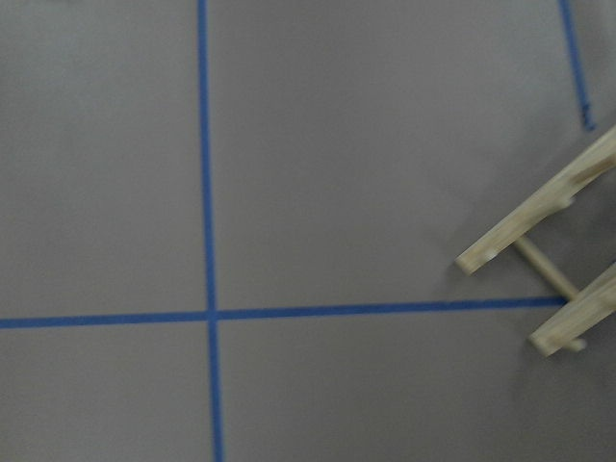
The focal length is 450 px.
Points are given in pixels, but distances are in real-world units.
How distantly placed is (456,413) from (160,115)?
423 millimetres

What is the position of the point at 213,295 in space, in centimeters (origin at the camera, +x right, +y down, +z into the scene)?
(-9.5, 6.2, 44.5)

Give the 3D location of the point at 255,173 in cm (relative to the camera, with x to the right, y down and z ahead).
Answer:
(-5.5, -6.2, 46.2)

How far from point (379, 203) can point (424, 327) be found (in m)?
0.131

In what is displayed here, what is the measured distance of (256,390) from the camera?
432 millimetres

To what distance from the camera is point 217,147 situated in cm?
46.6

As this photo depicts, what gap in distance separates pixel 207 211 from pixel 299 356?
0.566 ft

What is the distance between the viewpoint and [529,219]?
0.428m

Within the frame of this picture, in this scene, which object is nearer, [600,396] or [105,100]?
[600,396]

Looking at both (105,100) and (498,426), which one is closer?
(498,426)

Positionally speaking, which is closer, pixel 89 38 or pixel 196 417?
pixel 196 417

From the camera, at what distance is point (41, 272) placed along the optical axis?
451 mm

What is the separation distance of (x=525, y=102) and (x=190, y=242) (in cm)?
37.4

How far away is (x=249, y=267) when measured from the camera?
44.9 centimetres

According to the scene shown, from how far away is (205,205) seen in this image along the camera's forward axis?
0.458 meters

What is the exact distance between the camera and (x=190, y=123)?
0.471 meters

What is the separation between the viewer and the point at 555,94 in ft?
1.525

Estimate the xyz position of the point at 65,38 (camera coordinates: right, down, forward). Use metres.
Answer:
(-0.267, -0.214, 0.490)

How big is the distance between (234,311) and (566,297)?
0.324 m

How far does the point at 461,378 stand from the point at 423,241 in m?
0.137

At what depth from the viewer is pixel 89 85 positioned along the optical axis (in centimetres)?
48.0
